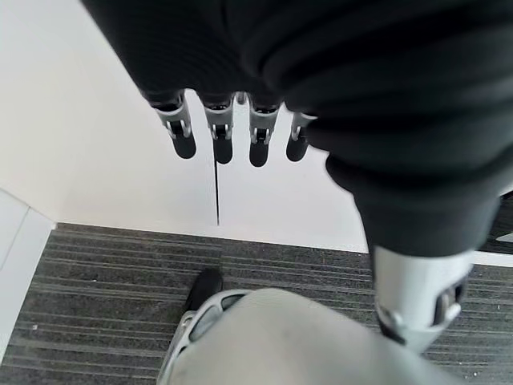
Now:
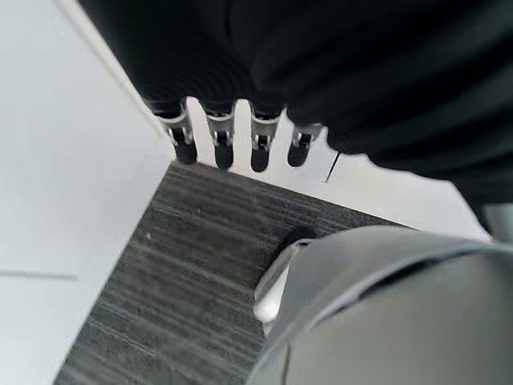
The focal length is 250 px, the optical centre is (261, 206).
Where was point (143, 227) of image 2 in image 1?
[26, 317]
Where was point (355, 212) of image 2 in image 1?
[252, 243]
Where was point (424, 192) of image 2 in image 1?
[295, 220]
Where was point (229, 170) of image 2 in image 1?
[123, 227]
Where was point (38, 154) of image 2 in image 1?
out of view
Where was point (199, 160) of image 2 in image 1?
[85, 225]
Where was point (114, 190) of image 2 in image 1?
out of view
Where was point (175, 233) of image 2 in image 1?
[68, 314]
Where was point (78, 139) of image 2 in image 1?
out of view
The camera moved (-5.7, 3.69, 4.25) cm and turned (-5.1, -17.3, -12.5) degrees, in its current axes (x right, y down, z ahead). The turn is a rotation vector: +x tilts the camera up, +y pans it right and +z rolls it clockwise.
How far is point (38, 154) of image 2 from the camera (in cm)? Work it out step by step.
Same point in image 1: out of view, so can't triangulate
Depth ≈ 37.2 cm
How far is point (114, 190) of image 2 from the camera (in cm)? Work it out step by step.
Same point in image 1: out of view, so can't triangulate
Depth ≈ 53.4 cm
